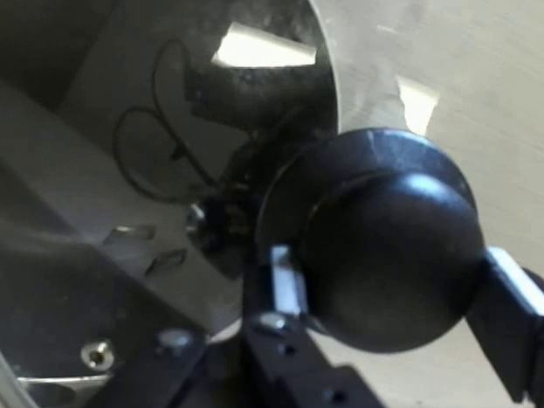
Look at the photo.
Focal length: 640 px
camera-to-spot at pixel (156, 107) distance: 0.20 metres.
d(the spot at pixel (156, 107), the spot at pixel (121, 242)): 0.05 metres.
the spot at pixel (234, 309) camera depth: 0.21 metres.
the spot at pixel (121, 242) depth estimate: 0.21 metres.
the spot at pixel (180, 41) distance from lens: 0.20 metres.
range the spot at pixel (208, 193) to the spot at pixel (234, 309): 0.04 metres.
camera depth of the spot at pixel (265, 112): 0.20 metres.
